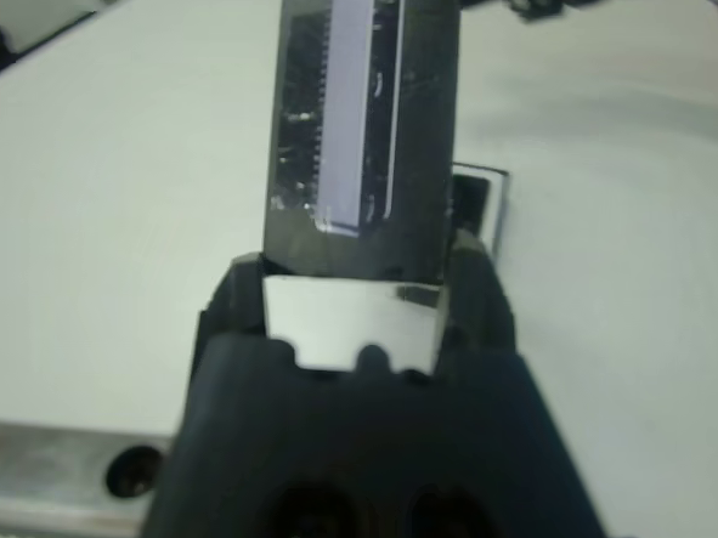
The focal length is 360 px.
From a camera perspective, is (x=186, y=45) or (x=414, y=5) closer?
(x=414, y=5)

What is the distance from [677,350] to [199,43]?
54.9 cm

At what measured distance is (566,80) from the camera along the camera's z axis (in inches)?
14.27

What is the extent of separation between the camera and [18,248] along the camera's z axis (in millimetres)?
260

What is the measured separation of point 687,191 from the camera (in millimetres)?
269

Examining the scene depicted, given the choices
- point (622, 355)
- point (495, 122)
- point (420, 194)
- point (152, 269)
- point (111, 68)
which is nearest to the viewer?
point (420, 194)

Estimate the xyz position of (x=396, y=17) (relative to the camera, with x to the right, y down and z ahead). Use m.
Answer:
(0.011, -0.074, 0.108)

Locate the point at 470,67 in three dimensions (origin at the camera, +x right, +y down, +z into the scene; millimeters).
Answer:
(117, -212, 387)

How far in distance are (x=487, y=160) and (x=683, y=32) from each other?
336mm

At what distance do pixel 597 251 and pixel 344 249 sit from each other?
0.705ft

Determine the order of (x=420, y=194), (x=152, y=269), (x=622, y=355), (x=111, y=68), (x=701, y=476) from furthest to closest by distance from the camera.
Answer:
(x=111, y=68), (x=152, y=269), (x=622, y=355), (x=701, y=476), (x=420, y=194)

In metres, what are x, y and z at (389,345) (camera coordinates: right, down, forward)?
(0.017, 0.044, 0.205)

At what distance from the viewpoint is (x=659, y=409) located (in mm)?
186

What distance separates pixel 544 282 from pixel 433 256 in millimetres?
162

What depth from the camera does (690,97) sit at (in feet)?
1.087

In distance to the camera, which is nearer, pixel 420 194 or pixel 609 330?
pixel 420 194

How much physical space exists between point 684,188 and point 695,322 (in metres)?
0.117

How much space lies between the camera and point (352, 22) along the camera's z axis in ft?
0.356

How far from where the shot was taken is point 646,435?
179 millimetres

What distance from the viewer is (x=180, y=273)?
24.1 cm

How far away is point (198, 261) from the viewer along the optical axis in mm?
247

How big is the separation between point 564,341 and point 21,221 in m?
0.403

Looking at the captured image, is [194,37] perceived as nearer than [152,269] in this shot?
No
